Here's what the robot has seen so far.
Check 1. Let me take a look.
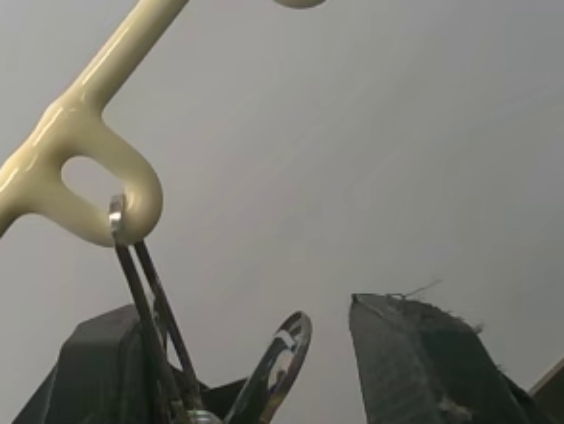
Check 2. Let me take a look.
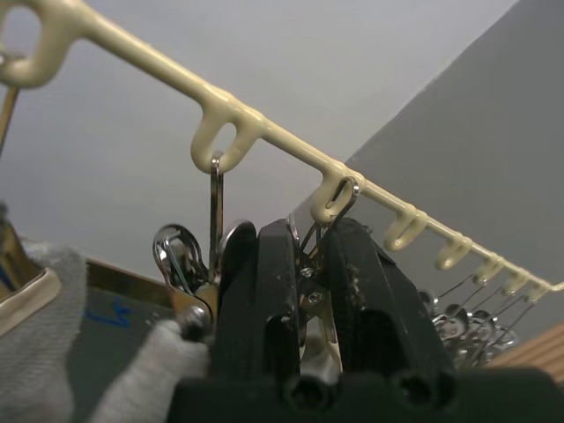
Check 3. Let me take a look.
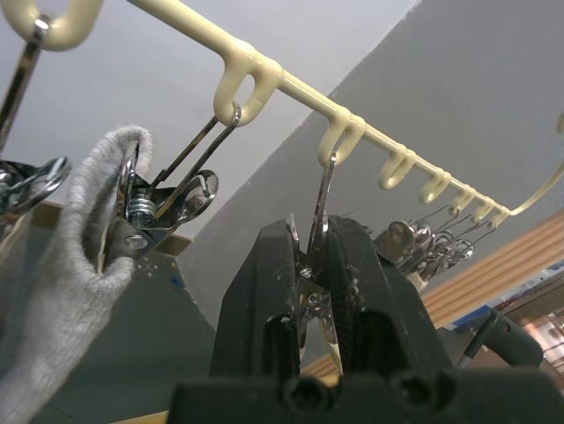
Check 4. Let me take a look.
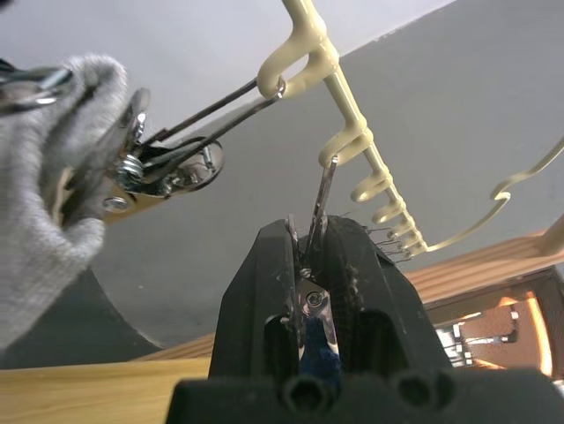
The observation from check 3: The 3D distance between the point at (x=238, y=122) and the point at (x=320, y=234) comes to 48 millimetres.
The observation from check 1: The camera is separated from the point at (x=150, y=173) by 121 millimetres.
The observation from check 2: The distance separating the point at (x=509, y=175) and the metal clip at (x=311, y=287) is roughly 685 millimetres.
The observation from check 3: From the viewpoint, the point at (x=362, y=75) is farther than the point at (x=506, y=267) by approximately 412 millimetres.
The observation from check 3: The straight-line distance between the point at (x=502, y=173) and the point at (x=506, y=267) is 225 millimetres.
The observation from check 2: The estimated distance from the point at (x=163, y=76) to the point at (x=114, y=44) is 12 millimetres.
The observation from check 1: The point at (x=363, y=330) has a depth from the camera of 100 millimetres.
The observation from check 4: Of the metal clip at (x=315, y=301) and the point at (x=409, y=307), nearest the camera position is the point at (x=409, y=307).
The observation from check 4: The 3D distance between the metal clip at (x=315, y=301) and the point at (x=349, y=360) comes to 32 millimetres.
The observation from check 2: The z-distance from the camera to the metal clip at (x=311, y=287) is 95 millimetres.
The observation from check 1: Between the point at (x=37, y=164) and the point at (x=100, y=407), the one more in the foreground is the point at (x=100, y=407).
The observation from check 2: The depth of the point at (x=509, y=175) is 633 millimetres.
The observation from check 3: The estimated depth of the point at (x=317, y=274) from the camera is 96 millimetres.
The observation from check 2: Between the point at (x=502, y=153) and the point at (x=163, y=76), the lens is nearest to the point at (x=163, y=76).
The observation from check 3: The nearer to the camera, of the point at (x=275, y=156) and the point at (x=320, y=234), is the point at (x=320, y=234).
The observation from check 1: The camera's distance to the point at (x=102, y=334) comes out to 87 millimetres.
